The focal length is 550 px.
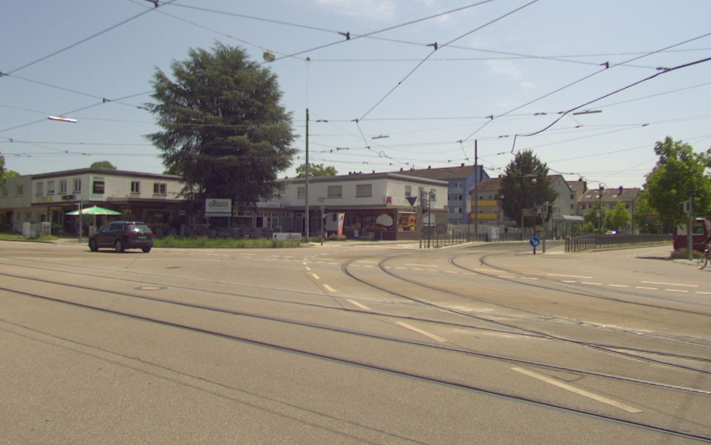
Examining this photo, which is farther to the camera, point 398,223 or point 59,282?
point 398,223

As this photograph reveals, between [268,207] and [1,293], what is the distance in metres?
53.9

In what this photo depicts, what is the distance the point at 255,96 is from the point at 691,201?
36127mm

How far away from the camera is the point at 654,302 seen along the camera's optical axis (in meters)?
12.3

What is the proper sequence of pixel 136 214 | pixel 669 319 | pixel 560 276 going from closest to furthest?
pixel 669 319
pixel 560 276
pixel 136 214

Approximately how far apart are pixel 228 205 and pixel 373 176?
1655 centimetres

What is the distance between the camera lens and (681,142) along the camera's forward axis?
36160mm

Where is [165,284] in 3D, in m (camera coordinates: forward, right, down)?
(13.44, -4.77, 1.50)

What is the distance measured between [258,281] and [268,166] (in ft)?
119

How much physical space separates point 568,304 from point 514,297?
1.32m

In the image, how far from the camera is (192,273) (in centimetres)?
1629

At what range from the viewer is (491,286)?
14970 mm

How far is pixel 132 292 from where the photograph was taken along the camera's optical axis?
1167 cm

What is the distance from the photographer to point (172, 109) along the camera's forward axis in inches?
1827

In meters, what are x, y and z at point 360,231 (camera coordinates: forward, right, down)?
(62.81, 0.52, 0.99)

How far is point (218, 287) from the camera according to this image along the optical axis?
13.0 m

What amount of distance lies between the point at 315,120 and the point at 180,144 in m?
33.8

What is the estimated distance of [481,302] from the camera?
454 inches

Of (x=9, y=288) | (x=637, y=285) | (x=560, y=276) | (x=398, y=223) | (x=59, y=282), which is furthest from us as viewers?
(x=398, y=223)

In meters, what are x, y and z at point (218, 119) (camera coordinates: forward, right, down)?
(47.06, -12.11, -8.76)

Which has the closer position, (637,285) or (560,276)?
(637,285)

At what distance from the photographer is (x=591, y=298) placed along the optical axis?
41.6 feet

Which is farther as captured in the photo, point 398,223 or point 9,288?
point 398,223
